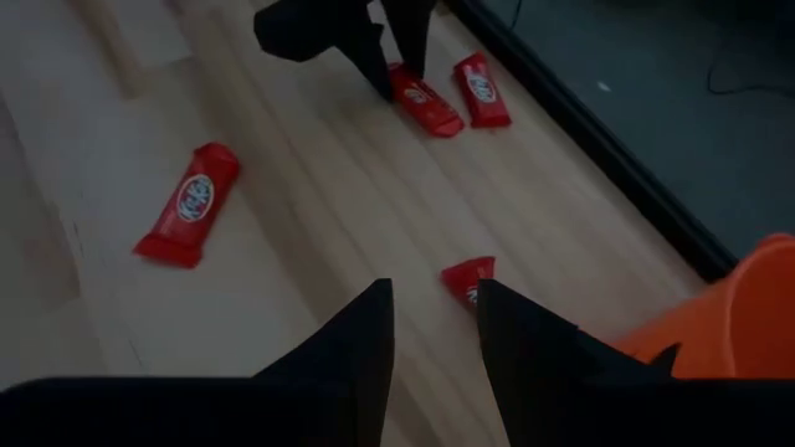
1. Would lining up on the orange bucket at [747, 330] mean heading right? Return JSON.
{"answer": true}
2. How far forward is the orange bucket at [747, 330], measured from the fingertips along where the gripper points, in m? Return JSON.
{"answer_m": 0.111}
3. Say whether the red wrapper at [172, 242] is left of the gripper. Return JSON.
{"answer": true}
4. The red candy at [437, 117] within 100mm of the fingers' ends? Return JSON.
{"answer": false}
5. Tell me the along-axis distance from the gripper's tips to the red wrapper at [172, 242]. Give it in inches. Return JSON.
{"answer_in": 5.6}
